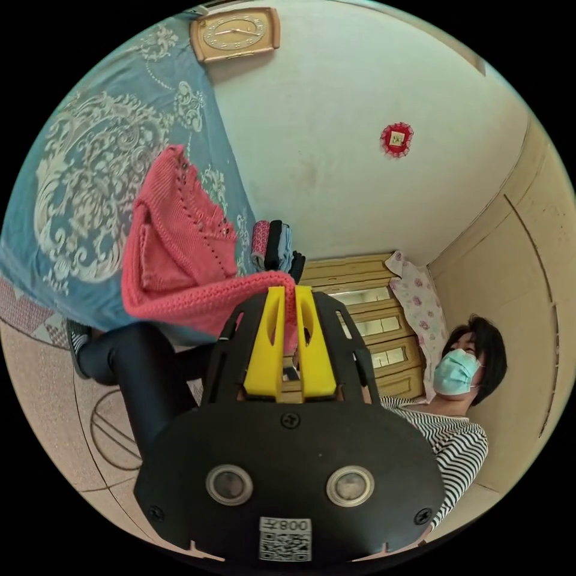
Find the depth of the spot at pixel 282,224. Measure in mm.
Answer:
About 1332 millimeters from the camera.
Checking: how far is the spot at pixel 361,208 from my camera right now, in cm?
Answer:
I'd say 140.9 centimeters.
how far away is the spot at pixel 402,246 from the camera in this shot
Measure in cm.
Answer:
Estimated at 207.9 centimeters.
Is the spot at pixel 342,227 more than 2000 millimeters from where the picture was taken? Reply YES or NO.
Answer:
NO.
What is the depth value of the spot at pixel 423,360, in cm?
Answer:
Somewhere near 159.1 centimeters.
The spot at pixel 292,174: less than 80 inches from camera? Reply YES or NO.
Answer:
YES.
